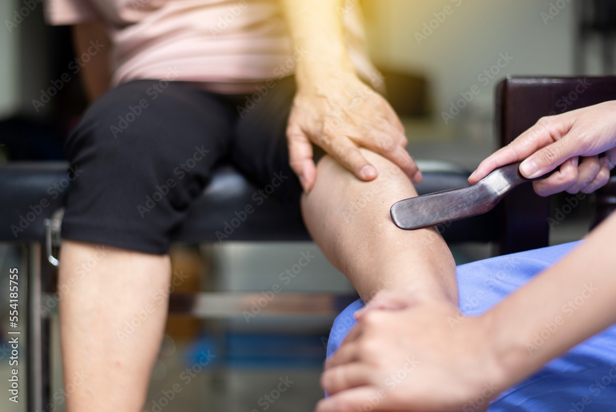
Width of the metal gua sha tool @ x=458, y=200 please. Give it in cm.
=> 2.9 centimetres
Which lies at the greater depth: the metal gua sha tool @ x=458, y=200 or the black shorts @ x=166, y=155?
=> The black shorts
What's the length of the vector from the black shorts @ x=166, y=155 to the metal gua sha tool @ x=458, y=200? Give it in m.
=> 0.326 metres
